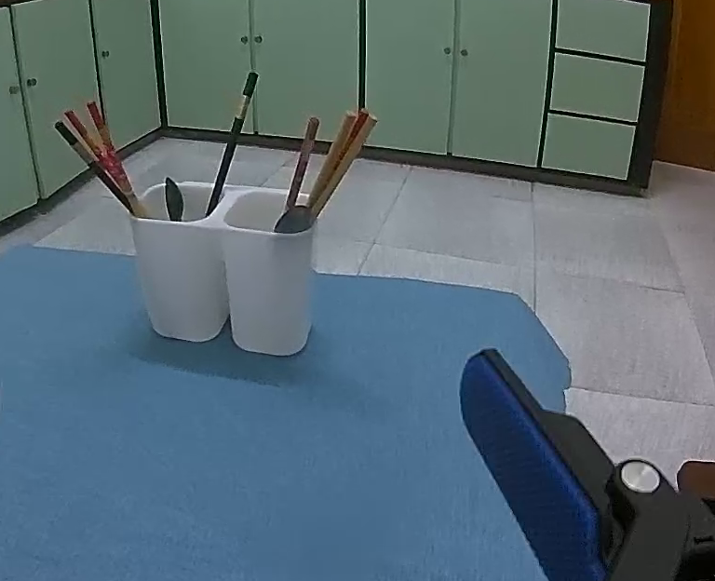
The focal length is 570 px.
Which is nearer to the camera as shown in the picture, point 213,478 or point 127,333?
point 213,478

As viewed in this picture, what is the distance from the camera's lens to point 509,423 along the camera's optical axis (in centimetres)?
10.7

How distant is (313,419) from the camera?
41.8 centimetres

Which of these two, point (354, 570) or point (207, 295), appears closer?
point (354, 570)

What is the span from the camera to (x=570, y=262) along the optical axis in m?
1.640

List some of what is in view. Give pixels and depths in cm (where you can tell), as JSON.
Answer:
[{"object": "dark spoon", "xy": [174, 199], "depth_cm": 46.0}, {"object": "white two-compartment utensil holder", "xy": [212, 276], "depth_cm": 44.8}, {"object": "blue mat", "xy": [209, 505], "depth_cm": 34.3}, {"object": "dark long-handled utensil", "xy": [233, 141]}]

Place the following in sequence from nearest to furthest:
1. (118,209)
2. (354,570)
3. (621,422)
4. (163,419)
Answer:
1. (354,570)
2. (163,419)
3. (621,422)
4. (118,209)

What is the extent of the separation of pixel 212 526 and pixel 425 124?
1.987 m

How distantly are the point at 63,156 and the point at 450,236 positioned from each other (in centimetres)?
134.2

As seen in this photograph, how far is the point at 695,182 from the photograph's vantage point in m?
2.233

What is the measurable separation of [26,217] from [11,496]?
5.556 feet

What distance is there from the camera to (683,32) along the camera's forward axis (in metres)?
2.086

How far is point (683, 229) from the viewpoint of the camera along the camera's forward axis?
1.850m

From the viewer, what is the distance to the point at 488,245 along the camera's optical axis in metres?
1.707

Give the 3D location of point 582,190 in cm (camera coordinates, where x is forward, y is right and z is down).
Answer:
(209.1, 88.8, -35.1)

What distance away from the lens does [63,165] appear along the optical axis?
5.854 ft

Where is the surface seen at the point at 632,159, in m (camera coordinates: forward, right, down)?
(1.972, 1.072, -0.443)

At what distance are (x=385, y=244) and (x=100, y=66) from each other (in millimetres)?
1258
